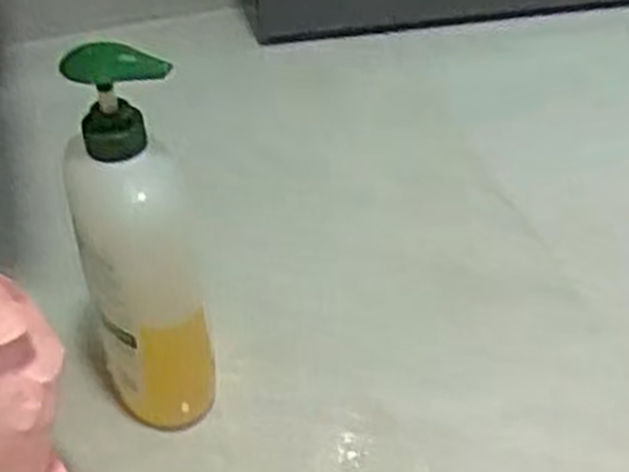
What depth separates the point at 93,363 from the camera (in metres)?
0.724

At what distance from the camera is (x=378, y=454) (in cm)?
66.4

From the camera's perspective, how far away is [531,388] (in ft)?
2.311

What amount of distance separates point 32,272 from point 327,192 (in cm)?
25.8

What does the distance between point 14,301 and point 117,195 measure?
0.089 meters

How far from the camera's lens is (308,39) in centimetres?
109.7

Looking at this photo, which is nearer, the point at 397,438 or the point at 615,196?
the point at 397,438

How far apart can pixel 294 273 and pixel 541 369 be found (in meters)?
0.205

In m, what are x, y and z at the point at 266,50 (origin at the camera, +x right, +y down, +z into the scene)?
(-0.053, -0.206, 1.114)

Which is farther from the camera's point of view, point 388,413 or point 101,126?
point 388,413

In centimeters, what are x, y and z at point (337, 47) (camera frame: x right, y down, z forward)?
(2.5, -20.7, 110.2)

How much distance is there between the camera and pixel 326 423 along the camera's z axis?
69.0 centimetres

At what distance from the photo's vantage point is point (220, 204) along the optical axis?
32.93 inches

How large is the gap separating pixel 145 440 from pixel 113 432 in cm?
2.3

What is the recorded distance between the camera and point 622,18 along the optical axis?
1130 millimetres

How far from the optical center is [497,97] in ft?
4.056

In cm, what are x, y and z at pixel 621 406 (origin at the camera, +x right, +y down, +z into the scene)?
(21.5, 11.9, 68.9)

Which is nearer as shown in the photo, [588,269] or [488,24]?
[588,269]

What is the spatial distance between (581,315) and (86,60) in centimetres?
42.1

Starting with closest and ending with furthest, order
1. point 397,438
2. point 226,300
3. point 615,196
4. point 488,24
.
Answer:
point 397,438
point 226,300
point 615,196
point 488,24

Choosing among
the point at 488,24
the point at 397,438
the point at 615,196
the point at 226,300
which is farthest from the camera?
the point at 488,24

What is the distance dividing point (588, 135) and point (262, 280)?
335mm

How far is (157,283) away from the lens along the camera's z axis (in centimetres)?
61.7
